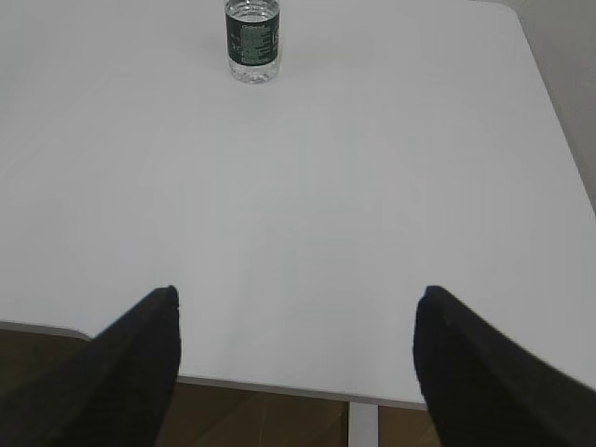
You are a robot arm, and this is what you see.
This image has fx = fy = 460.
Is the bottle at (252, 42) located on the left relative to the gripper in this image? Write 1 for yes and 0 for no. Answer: 1
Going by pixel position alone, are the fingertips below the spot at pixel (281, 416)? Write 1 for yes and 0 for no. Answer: 0
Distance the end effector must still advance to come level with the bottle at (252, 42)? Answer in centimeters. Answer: 43.0 centimeters
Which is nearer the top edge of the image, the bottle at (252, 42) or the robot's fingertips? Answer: the bottle at (252, 42)
